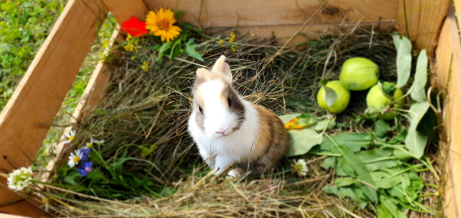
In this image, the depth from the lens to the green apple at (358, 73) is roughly 52.7 centimeters.
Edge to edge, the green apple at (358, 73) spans 6.3 centimeters.
